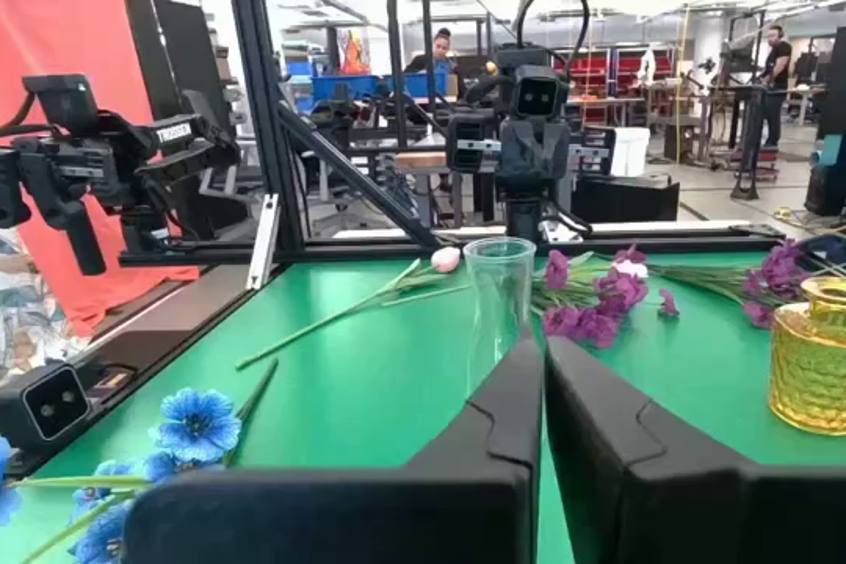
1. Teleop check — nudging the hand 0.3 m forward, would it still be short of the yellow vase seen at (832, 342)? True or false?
false
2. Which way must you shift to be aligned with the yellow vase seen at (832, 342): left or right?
right
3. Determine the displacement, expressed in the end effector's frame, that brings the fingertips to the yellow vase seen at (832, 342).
0.216 m to the right, 0.099 m down, 0.197 m forward
